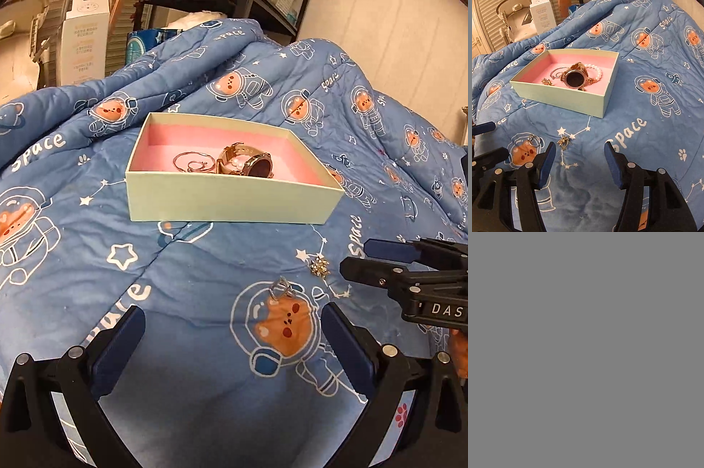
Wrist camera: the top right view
From the lens, the watch at pixel (573, 78) is about 7.8 in away.
Comparing how far the gold earring at pixel (564, 140) and the box at pixel (561, 101) are from the camera, the nearer is the gold earring.
Along the camera's viewing axis, the spot at pixel (489, 139) is 5.8 in out.
Between the spot at pixel (653, 44) and the spot at pixel (611, 103), the one lying at greater depth is the spot at pixel (653, 44).
The distance of the spot at pixel (611, 103) from the box at pixel (561, 101) is about 3.3 in.
Of the pair the spot at pixel (532, 166) and the spot at pixel (549, 73), the one farther out is the spot at pixel (549, 73).
The straight-line distance between the gold earring at pixel (564, 140) and the spot at pixel (549, 73) is 7.7 in.
The spot at pixel (636, 109) sits 6.8 in from the camera.
